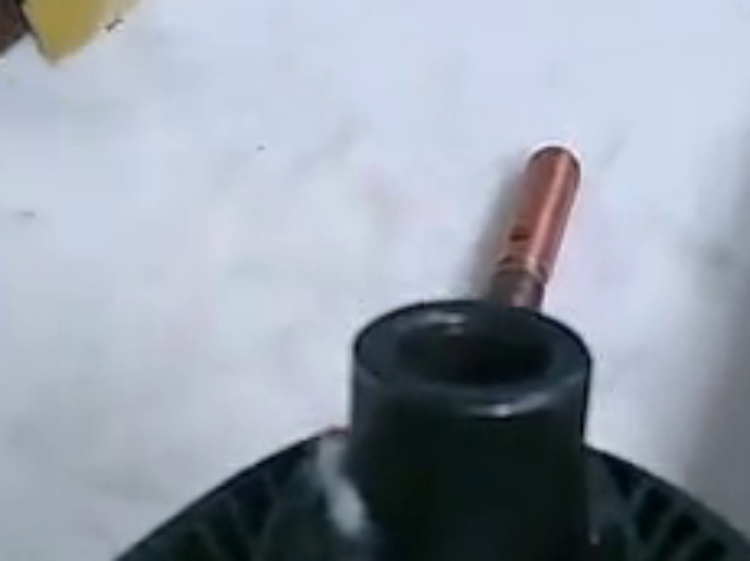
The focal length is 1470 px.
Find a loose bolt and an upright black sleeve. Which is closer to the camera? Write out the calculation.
Loose bolt: at (539, 220), depth ≈ 24.1 cm
Upright black sleeve: at (464, 454), depth ≈ 11.0 cm
Depths: 11.0 < 24.1
Closer: upright black sleeve
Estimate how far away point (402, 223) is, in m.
0.25
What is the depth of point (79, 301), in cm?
22.8
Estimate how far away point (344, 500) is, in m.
0.12
